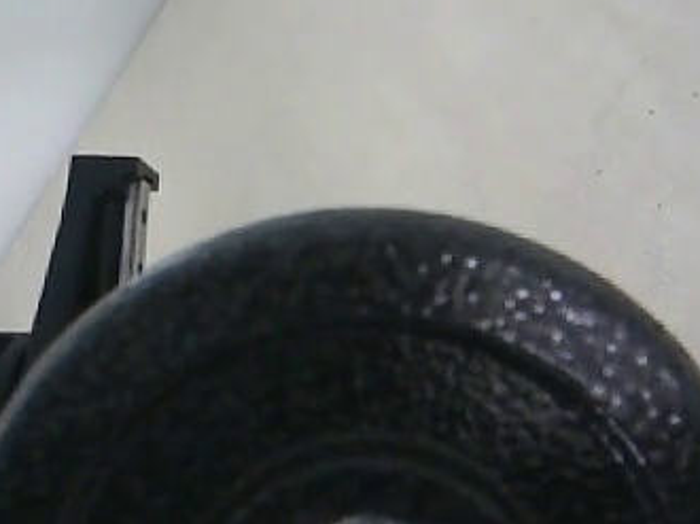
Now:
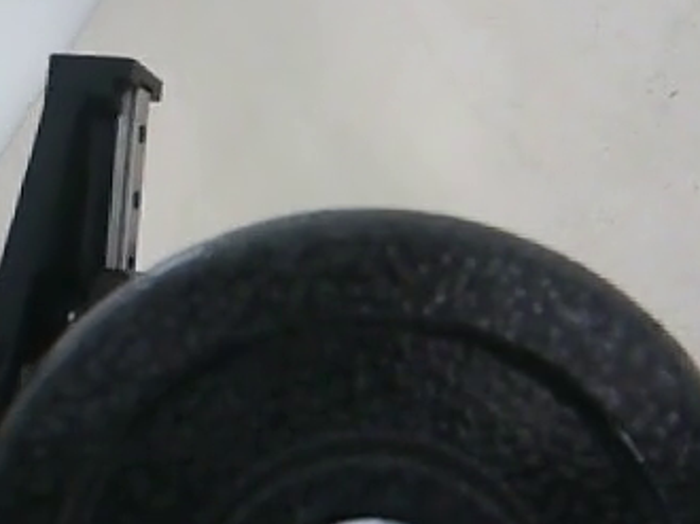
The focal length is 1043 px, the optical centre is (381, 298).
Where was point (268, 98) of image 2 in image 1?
[254, 184]
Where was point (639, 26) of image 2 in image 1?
[571, 114]
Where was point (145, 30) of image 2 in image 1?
[145, 129]
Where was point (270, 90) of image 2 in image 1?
[256, 176]
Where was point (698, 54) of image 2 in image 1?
[619, 138]
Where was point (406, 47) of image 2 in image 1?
[374, 136]
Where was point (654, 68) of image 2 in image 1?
[583, 151]
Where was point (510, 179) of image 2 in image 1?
hidden
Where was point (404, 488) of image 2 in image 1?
moved
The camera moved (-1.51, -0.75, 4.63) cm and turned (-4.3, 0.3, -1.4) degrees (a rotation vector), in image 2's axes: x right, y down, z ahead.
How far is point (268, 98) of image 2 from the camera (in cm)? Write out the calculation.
Match in image 1: (254, 184)
Lens distortion: small
Corrected for the turn = (254, 184) rotated by (4.3, -0.3, 1.4) degrees = (251, 101)
Parallax in x = 251 - 268 = -17 px
Pixels from centre = 251 - 381 = -130 px
Depth = (focal length · move right - pixels from centre · move ahead) / parallax = (1043 · (-1.51) - (-130) · 4.63) / (-17) = (-1574.93 - (-601.9)) / (-17) = -973.03 / (-17) = 57.2 cm
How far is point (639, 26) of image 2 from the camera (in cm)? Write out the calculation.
Match in image 1: (571, 114)
Lens distortion: small
Corrected for the turn = (571, 114) rotated by (4.3, -0.3, 1.4) degrees = (574, 37)
Parallax in x = 574 - 639 = -65 px
Pixels from centre = 574 - 381 = 193 px
Depth = (focal length · move right - pixels from centre · move ahead) / parallax = (1043 · (-1.51) - 193 · 4.63) / (-65) = (-1574.93 - 893.59) / (-65) = -2468.52 / (-65) = 38.0 cm
